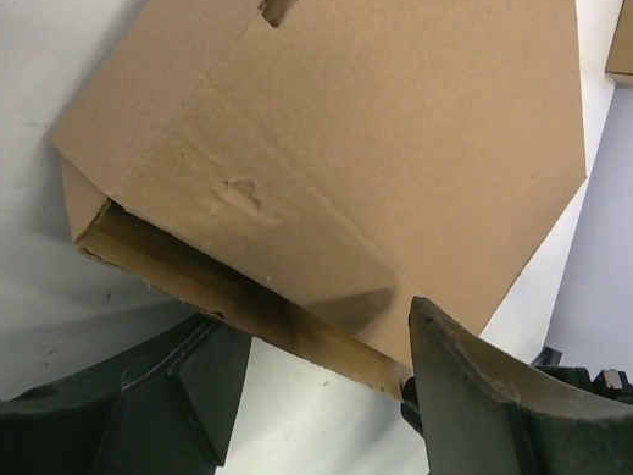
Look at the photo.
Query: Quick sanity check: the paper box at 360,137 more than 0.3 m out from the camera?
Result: No.
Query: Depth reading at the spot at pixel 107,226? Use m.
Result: ~0.092 m.
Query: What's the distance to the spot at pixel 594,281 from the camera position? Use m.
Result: ~0.638 m.
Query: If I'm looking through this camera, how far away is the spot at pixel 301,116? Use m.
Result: ~0.100 m.
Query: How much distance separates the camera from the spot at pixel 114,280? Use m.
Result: ~0.119 m.
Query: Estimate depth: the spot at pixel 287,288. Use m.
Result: ~0.120 m.
